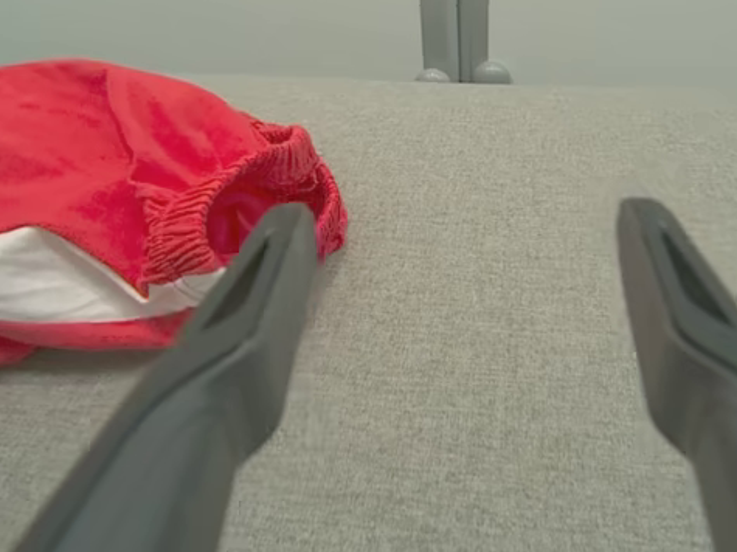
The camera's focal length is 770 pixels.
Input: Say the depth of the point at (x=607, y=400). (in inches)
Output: 9.6 in
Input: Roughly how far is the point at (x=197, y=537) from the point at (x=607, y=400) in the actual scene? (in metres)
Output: 0.193 m
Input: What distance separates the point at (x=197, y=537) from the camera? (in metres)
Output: 0.073 m
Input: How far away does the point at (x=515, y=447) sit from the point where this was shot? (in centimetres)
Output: 23.4 cm
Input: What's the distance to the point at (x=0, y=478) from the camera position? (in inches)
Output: 9.6 in
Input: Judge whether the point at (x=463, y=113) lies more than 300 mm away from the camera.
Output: Yes
